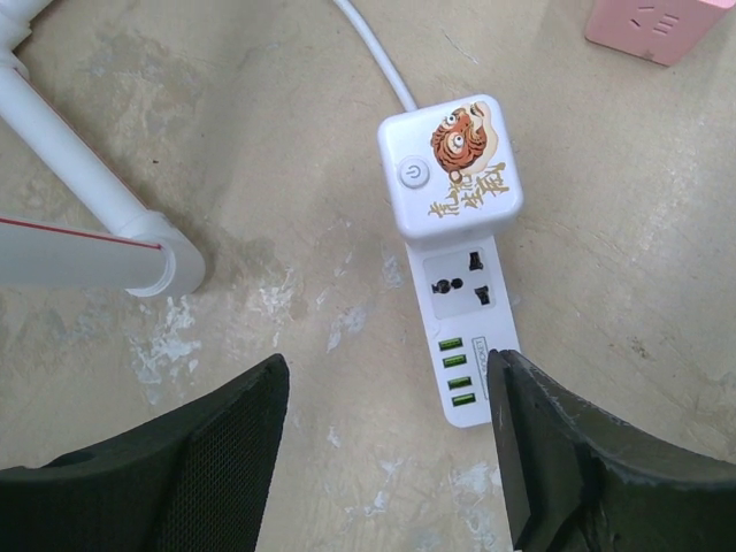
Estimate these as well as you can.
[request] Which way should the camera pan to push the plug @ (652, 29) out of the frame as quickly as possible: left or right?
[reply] left
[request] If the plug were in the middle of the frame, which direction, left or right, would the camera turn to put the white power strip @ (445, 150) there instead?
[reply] left
